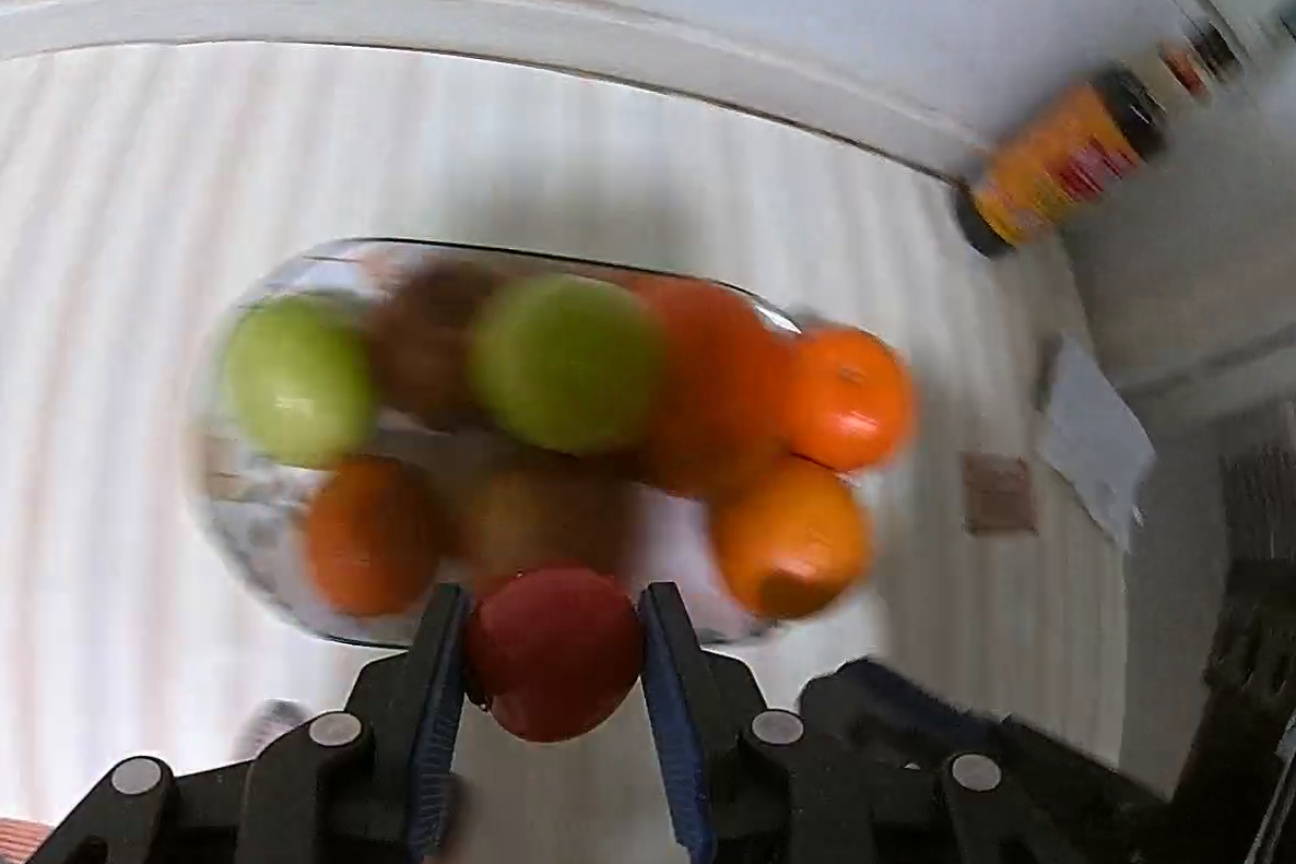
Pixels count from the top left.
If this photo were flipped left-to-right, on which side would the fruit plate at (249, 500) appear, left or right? right
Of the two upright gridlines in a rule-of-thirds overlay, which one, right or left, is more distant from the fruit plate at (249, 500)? right
